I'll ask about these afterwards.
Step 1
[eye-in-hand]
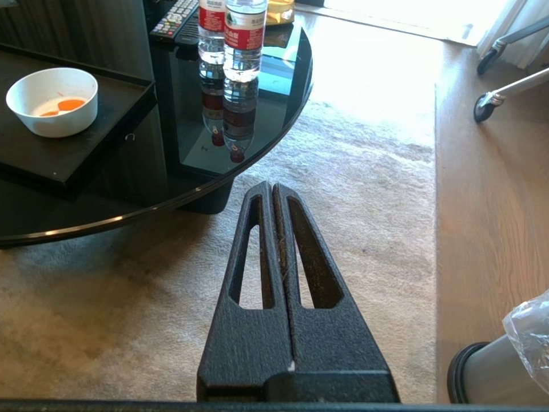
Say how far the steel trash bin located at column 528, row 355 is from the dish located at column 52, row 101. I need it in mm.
around 799 mm
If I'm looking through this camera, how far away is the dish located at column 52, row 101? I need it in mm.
around 531 mm
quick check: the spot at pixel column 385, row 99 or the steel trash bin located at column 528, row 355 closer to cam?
the steel trash bin located at column 528, row 355
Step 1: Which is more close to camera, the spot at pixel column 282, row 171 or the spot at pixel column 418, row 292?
the spot at pixel column 418, row 292
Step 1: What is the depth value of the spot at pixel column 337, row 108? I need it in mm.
around 1363 mm
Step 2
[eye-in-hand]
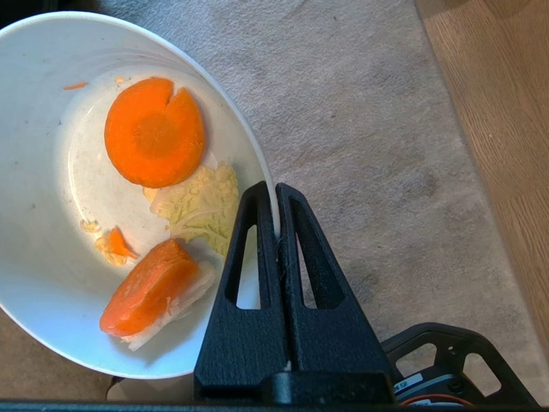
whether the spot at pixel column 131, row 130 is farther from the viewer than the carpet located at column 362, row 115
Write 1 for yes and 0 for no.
0
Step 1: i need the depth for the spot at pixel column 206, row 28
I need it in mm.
around 610 mm
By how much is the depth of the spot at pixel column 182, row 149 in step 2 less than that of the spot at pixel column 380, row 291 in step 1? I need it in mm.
764 mm
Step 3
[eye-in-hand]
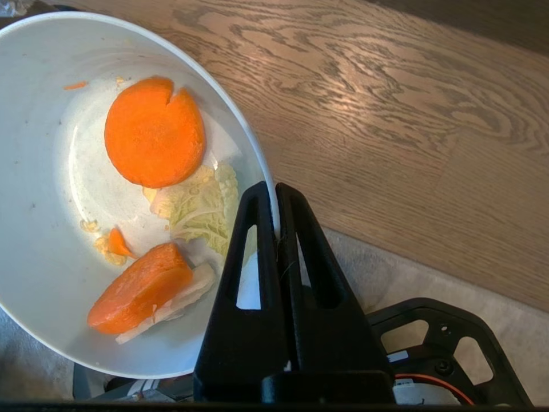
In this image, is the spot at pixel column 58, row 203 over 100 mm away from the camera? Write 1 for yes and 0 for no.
1
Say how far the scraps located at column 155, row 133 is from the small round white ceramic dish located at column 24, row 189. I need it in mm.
around 60 mm
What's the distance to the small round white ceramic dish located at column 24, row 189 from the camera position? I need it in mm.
around 142 mm
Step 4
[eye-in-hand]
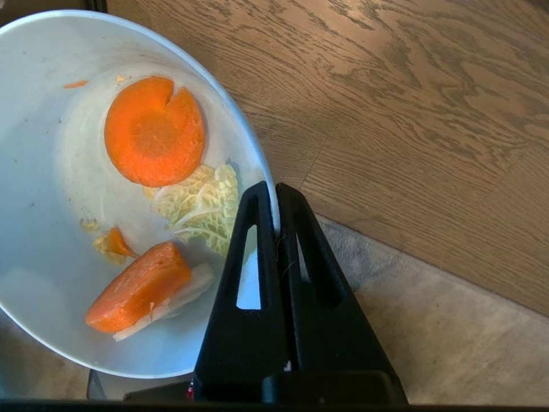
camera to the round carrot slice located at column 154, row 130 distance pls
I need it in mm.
around 133 mm
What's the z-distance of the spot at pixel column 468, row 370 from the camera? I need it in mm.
around 877 mm
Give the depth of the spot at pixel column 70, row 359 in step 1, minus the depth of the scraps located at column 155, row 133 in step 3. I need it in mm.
566 mm
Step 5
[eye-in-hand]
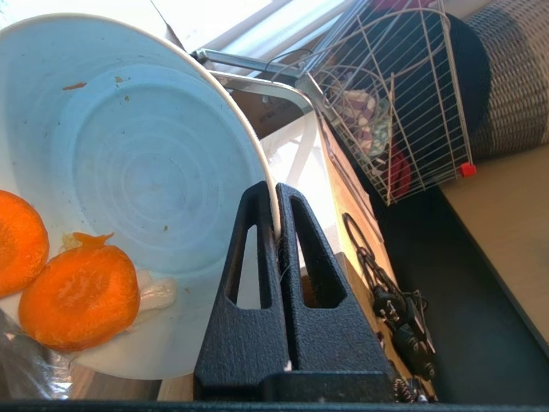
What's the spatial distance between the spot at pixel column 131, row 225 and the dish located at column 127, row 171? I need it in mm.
around 25 mm
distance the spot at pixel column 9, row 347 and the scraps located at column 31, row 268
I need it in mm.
around 117 mm
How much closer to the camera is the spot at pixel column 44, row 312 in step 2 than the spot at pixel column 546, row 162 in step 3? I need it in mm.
580 mm
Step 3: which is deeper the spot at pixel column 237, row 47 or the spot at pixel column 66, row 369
the spot at pixel column 66, row 369
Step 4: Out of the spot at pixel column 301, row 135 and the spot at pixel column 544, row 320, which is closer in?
the spot at pixel column 301, row 135
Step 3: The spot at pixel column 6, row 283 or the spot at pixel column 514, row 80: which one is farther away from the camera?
the spot at pixel column 514, row 80
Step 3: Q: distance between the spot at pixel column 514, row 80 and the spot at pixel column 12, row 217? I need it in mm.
around 809 mm
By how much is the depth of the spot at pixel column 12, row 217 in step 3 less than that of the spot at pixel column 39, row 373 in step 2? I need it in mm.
755 mm
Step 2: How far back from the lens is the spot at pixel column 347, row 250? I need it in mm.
around 801 mm
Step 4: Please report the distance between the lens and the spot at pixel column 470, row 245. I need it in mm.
around 727 mm
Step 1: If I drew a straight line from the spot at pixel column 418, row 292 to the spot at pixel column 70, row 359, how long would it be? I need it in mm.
around 797 mm
